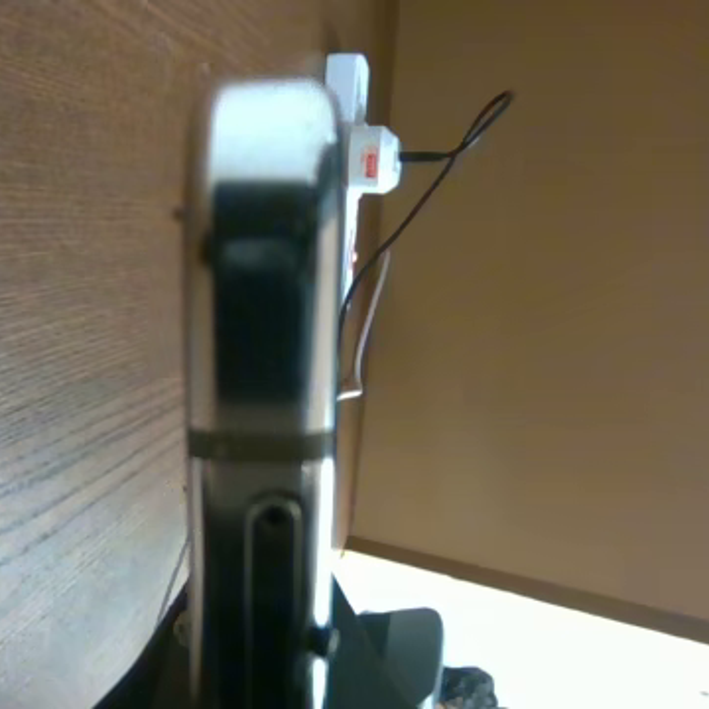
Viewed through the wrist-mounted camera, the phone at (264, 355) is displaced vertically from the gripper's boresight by 4.7 cm up.
